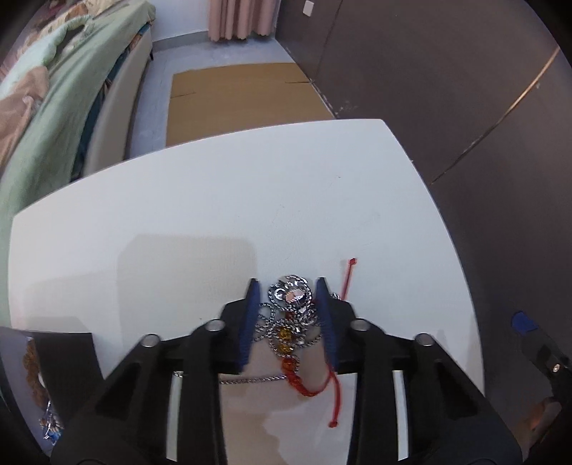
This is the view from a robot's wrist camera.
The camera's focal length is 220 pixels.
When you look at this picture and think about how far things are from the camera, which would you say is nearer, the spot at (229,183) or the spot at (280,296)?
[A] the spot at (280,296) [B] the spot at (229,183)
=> [A] the spot at (280,296)
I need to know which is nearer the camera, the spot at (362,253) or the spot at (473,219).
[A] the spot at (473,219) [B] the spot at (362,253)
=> [B] the spot at (362,253)
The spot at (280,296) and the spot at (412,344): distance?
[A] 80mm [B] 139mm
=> [A] 80mm
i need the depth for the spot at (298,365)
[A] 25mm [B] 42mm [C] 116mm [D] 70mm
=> [C] 116mm
